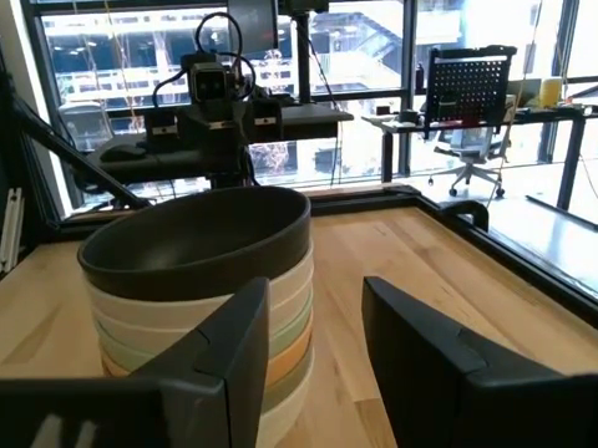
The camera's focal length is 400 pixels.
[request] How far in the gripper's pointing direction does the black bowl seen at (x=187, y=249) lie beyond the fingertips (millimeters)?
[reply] 203mm from the fingertips.
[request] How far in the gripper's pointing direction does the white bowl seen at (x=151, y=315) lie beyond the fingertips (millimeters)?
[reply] 88mm from the fingertips.
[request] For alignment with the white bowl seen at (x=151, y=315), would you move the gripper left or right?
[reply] Left, judging by the image.
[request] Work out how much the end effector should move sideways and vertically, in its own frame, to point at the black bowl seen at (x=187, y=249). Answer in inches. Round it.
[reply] Shift 3in left and 3in down.
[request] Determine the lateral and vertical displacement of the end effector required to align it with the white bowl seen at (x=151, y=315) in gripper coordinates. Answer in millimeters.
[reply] Move 80mm left and 65mm down.
